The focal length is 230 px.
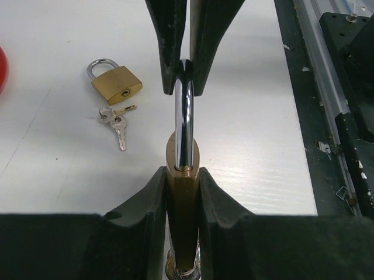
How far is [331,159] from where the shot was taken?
21.3cm

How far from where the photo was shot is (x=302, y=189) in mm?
178

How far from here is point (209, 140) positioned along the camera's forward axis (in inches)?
7.69

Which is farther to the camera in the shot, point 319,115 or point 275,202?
point 319,115

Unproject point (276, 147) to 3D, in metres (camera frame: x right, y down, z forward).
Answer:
(0.077, 0.003, 0.197)

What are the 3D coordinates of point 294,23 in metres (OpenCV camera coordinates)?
(0.155, -0.176, 0.329)

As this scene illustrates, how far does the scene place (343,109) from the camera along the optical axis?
224mm

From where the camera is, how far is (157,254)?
9.7 centimetres

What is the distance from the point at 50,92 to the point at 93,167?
95 millimetres

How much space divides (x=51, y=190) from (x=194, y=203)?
0.122 m

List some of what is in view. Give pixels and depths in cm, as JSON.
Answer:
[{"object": "steel shackle", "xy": [184, 116], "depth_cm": 9.3}, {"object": "held padlock", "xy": [182, 213], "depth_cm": 9.8}]

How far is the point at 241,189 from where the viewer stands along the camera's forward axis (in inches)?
6.86

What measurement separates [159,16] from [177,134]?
44mm

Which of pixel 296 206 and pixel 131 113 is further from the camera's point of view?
pixel 131 113

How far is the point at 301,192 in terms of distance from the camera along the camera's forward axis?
176 mm

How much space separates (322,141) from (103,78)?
0.221m

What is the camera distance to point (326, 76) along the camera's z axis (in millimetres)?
254

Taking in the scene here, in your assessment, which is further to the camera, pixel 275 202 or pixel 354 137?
pixel 354 137
